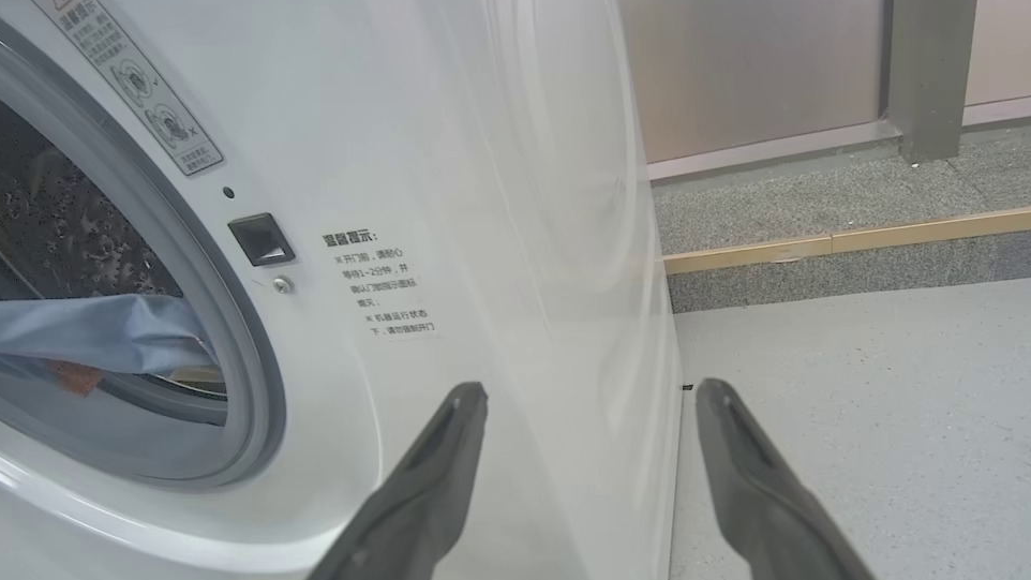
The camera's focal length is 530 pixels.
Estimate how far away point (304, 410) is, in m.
0.301
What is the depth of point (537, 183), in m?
0.274
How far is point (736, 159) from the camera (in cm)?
111.2
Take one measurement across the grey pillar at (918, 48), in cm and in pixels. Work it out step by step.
Physical span: about 16.2 cm
Opposite edges: (882, 47), (970, 50)
Span in pixels = sqrt((970 - 882)^2 + (50 - 47)^2) = 88 px
